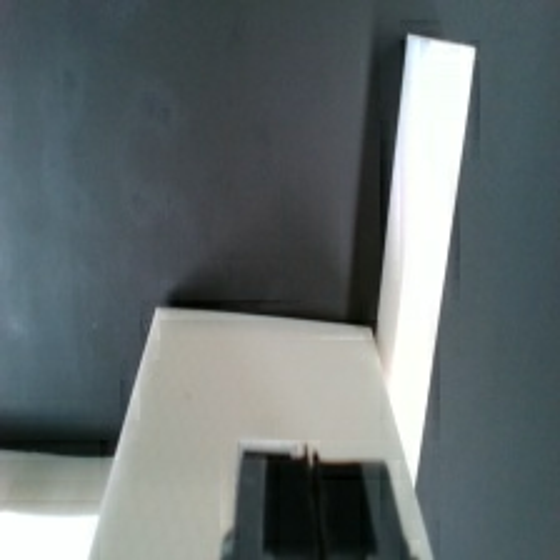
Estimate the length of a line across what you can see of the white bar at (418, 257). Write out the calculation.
True size ~ 3.1 cm
Edges: (387, 253), (446, 261)
Size in the image = sqrt((446 - 387)**2 + (261 - 253)**2) = 60 px
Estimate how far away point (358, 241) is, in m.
0.219
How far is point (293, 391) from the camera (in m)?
0.139
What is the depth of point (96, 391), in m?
0.229
